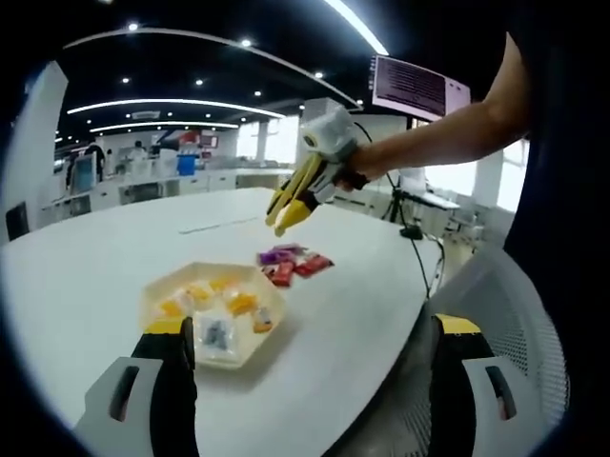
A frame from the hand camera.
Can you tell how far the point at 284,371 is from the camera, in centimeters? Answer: 18.2 centimeters
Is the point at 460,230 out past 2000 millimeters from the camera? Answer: yep
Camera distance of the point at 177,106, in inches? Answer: 152.0 inches
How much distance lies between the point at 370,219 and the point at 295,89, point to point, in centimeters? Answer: 427.4 centimeters
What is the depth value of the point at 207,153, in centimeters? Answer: 460.8 centimeters
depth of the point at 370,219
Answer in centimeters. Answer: 86.0 centimeters
